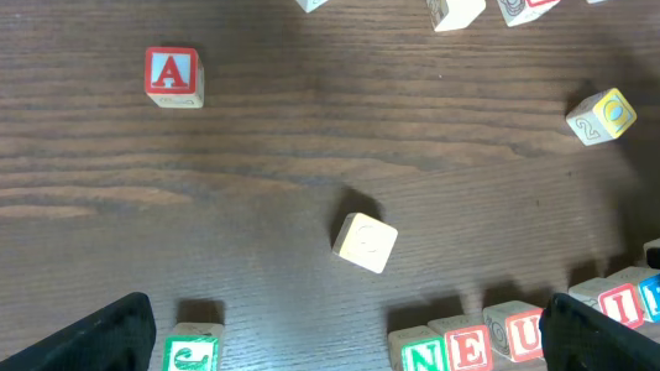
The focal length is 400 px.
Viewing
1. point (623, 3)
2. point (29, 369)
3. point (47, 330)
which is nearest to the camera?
point (29, 369)

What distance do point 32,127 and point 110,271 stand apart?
0.106 m

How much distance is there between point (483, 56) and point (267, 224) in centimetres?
21.4

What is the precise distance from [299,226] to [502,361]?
0.589 ft

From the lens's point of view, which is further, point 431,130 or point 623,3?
point 623,3

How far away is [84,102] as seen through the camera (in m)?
0.268

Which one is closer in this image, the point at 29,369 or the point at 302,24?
the point at 29,369

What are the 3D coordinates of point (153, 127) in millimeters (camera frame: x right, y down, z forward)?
(-118, -39, 273)

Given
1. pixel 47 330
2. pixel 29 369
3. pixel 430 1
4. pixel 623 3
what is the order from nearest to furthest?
pixel 29 369, pixel 47 330, pixel 430 1, pixel 623 3

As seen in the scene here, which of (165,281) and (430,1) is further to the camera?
(430,1)

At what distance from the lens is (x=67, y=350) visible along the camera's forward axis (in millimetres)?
73

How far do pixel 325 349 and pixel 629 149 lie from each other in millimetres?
296

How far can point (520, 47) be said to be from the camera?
0.319 metres

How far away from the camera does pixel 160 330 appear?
0.262 m

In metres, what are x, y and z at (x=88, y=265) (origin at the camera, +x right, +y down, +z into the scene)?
(-0.153, 0.051, 0.260)

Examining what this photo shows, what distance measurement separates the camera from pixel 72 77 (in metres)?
0.269

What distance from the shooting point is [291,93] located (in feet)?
0.947

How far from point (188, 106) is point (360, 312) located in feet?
0.603

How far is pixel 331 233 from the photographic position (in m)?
0.283

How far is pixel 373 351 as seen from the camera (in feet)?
0.919

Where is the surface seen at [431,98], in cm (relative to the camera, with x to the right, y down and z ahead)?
(7.8, -6.7, 30.4)

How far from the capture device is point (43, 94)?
0.265 metres
